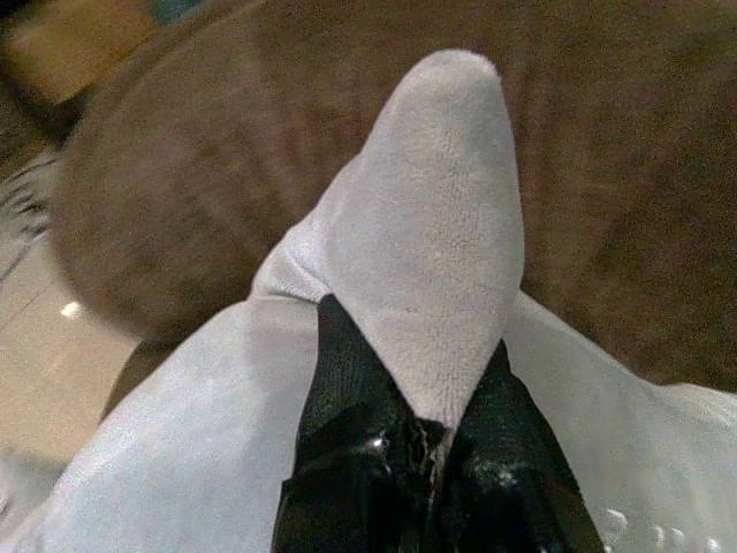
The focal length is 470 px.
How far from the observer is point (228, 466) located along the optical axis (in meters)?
0.097

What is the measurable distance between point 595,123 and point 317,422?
1.354 feet

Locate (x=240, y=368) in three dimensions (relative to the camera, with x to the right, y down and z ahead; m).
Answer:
(-0.032, 0.024, 0.115)

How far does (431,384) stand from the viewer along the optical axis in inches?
2.37

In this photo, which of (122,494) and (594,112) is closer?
(122,494)

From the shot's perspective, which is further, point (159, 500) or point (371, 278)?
point (159, 500)

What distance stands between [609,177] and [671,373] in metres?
0.170

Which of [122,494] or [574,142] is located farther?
[574,142]

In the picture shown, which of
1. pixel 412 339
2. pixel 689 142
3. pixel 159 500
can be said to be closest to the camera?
pixel 412 339

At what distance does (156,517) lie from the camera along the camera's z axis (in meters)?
0.098

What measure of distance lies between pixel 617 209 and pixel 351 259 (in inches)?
15.58

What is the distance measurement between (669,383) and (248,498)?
40.3cm

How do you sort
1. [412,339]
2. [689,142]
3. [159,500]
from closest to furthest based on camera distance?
[412,339] < [159,500] < [689,142]

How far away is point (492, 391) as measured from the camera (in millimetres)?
61

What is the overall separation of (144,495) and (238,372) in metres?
0.033

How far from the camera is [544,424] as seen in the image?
61 millimetres

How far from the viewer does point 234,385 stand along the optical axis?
0.112 meters

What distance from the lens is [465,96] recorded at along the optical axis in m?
0.066

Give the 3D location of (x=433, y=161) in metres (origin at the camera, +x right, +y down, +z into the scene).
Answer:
(0.009, -0.015, 0.062)

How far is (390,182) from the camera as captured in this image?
0.217ft

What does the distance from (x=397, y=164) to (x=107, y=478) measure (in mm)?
106

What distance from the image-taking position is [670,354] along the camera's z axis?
381mm

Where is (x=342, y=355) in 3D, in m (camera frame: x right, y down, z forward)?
(-0.004, 0.011, 0.065)
